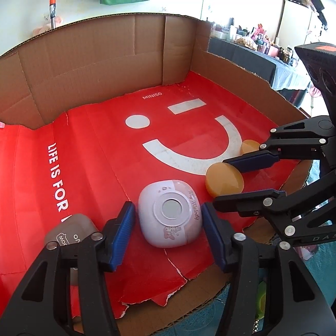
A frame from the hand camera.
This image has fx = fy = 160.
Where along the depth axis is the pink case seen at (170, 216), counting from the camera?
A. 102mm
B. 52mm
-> A
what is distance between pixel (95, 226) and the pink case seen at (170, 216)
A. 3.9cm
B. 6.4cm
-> B
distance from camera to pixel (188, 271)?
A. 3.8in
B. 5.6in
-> A
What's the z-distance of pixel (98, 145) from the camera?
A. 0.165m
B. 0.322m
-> A
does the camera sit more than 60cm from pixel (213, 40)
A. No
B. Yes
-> B
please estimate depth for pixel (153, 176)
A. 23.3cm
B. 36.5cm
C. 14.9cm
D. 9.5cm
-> C
